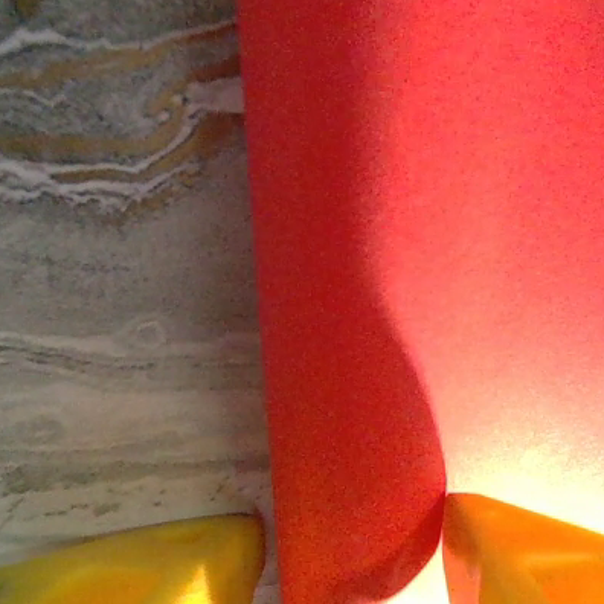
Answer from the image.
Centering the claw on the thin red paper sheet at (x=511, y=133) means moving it 22 mm to the right and 58 mm up.
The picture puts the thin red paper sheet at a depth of 76 mm.
